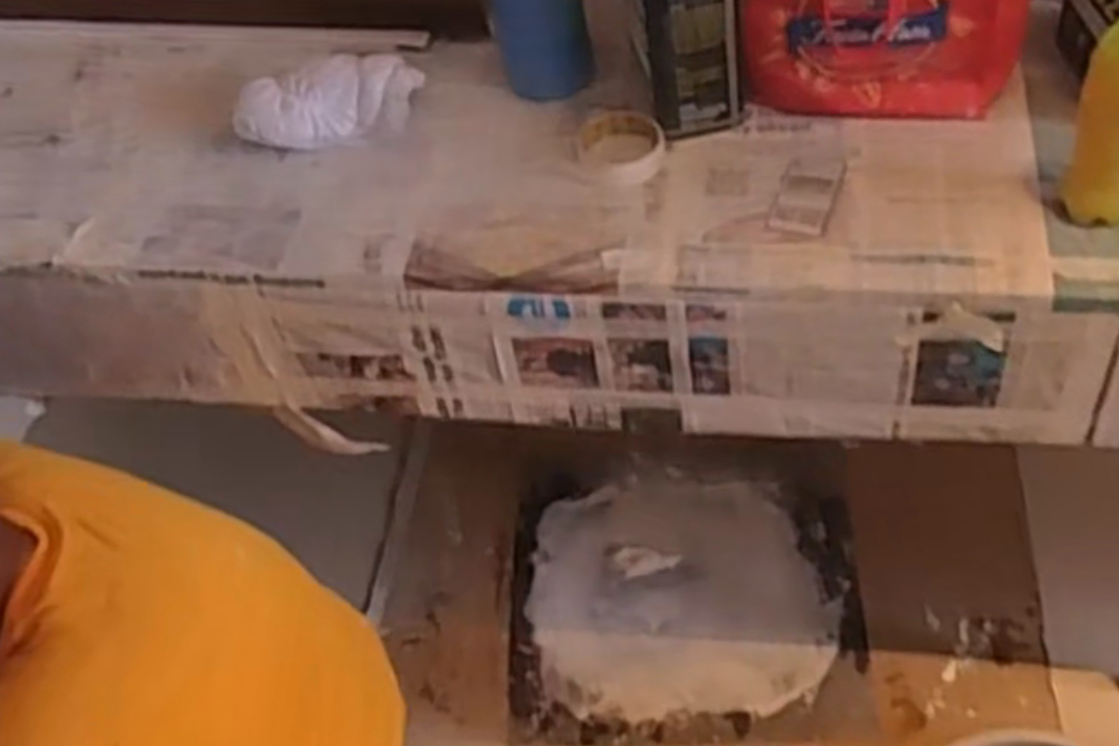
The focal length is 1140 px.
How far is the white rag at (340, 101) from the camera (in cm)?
115.7
